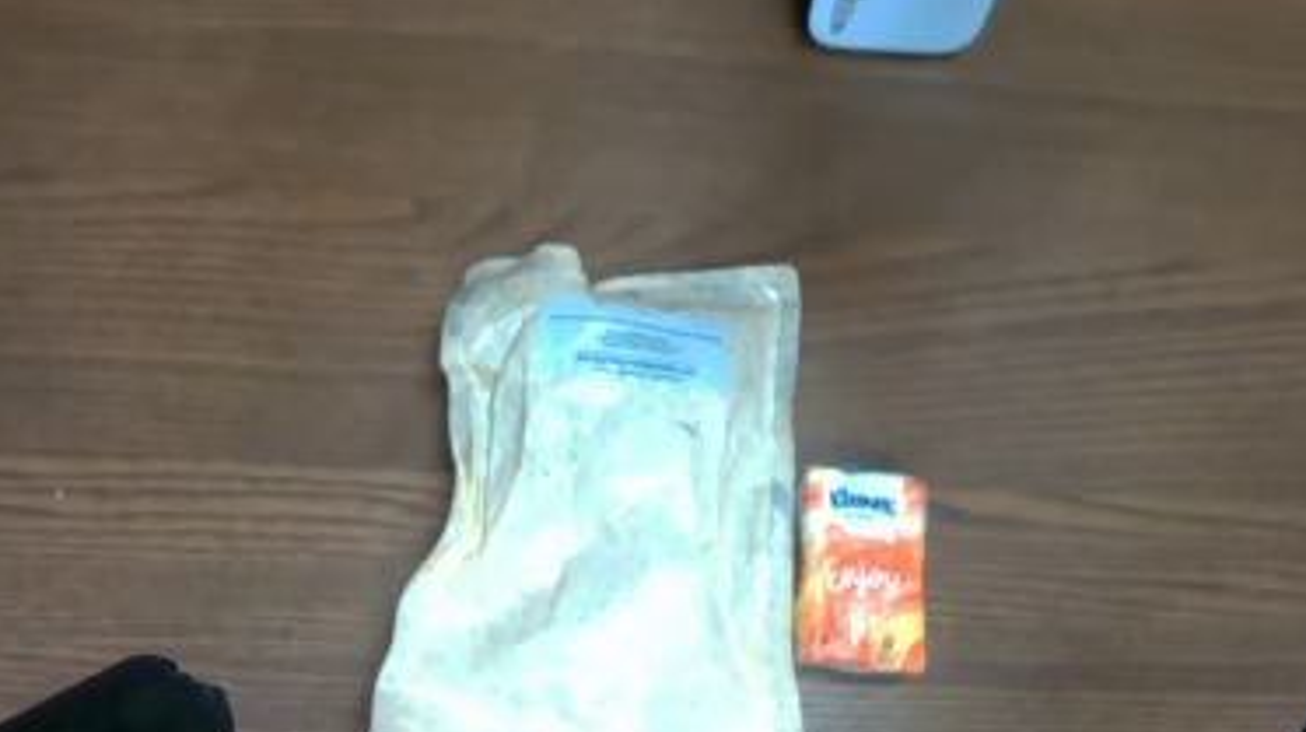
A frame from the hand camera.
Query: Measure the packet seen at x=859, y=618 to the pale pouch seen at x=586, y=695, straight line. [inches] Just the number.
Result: 4.1
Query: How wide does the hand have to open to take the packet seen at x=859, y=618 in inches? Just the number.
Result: 1.9
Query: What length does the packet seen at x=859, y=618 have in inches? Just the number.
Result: 2.9
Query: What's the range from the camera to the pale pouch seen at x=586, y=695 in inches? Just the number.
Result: 15.9
